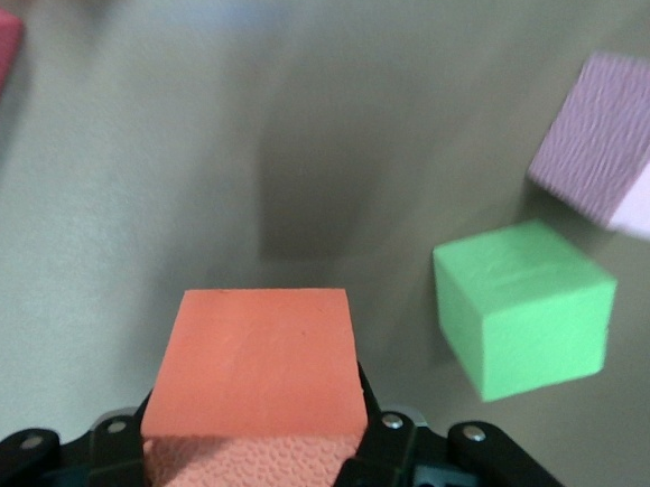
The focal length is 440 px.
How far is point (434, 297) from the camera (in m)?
0.26
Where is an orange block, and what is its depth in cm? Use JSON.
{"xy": [252, 357], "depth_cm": 12.5}
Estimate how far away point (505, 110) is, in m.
0.20
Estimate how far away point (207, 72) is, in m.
0.18
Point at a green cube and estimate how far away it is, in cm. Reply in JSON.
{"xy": [520, 309], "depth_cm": 18.6}
